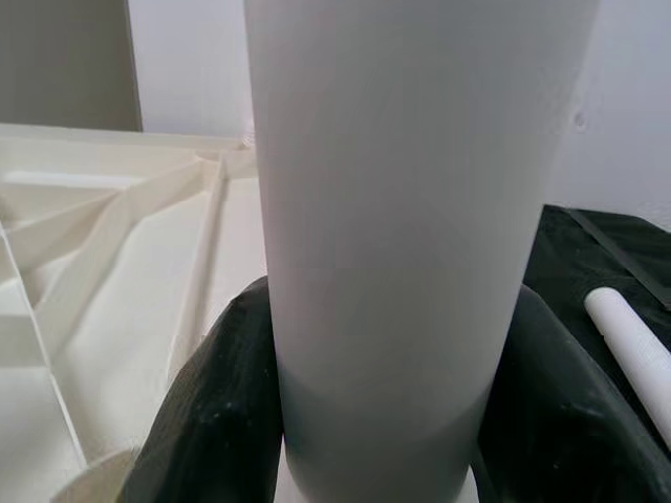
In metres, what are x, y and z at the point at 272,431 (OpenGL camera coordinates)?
(-0.009, -0.028, -0.063)

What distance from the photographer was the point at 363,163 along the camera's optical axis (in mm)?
50

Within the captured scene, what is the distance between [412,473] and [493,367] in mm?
20

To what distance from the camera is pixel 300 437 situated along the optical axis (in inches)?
2.63

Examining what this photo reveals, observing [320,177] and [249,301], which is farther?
[249,301]

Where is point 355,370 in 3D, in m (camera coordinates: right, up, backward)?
(0.003, -0.017, -0.056)

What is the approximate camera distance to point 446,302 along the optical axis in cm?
5.3

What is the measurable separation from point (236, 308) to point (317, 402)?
0.021 metres

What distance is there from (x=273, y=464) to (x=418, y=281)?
3.6cm

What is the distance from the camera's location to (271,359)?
6.3 cm

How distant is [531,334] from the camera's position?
6.2cm

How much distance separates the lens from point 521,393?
0.192 ft

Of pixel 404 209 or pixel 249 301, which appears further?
pixel 249 301

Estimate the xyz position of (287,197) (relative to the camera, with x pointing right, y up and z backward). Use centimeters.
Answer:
(-0.6, 0.6, -5.5)

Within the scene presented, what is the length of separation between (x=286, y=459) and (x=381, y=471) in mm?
20

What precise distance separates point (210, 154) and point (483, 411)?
0.387m

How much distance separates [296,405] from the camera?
0.211 feet

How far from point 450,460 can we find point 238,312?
0.040 metres

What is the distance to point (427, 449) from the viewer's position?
0.062 meters

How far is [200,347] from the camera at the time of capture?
0.066 meters
